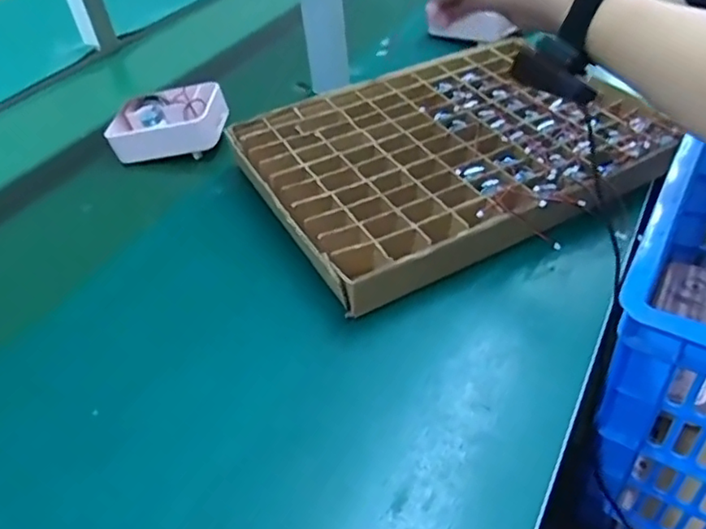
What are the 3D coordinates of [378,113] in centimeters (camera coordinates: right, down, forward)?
(2.9, -17.0, 66.4)

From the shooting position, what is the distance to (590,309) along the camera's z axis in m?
0.53

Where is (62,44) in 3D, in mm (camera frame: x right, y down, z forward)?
(-459, -349, 955)

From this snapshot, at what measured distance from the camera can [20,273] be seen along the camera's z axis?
65.4 centimetres

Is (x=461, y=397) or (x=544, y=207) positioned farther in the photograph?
(x=544, y=207)

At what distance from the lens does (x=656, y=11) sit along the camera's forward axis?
1.387ft

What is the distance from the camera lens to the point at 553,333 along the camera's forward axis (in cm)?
51.0

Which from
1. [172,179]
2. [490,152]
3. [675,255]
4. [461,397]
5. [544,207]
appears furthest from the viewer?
[675,255]

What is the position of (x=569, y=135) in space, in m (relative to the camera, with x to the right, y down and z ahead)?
(0.227, -0.135, 0.611)

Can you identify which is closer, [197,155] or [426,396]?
[426,396]

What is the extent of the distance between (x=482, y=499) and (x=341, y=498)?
96 millimetres

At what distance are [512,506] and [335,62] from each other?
0.61 m

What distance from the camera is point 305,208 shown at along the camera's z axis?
0.55 m

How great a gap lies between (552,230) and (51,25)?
86.2 cm

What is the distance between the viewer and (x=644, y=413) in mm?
466

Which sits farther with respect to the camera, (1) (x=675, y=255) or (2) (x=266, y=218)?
(1) (x=675, y=255)

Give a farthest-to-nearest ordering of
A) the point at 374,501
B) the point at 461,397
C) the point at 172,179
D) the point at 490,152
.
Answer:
the point at 172,179
the point at 490,152
the point at 461,397
the point at 374,501

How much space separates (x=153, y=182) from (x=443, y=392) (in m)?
0.44

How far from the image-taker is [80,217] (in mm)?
669

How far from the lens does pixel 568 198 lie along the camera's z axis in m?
0.53

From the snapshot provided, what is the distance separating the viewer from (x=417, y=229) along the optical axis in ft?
1.70

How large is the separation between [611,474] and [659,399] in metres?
0.14

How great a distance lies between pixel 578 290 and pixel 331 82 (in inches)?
17.78
